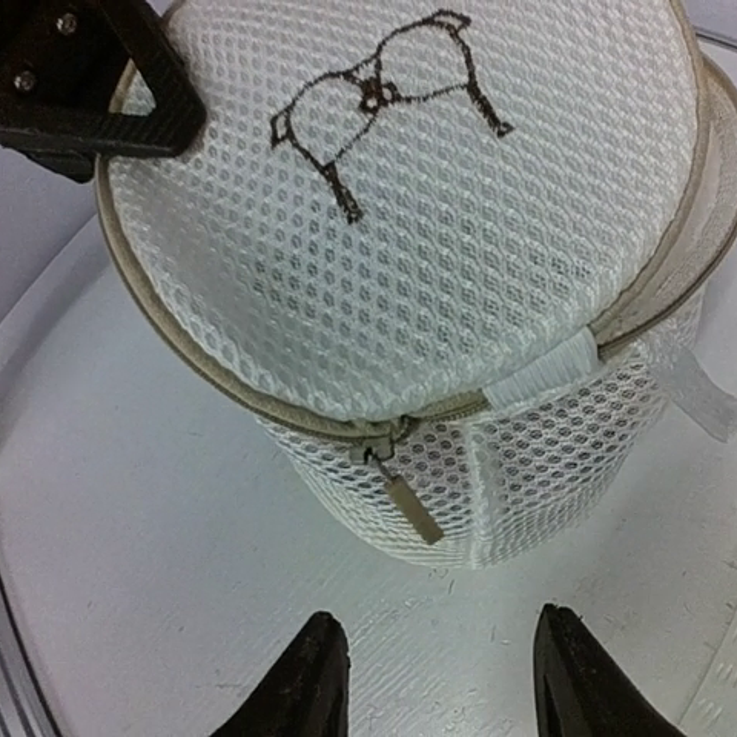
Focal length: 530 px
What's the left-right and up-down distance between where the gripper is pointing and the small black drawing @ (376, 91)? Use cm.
left 1.5 cm and up 9.7 cm

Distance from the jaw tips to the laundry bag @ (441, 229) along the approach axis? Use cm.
4.8 cm

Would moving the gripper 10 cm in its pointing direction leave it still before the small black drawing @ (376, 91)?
no

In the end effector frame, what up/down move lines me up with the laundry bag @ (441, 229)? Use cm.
up 6.6 cm

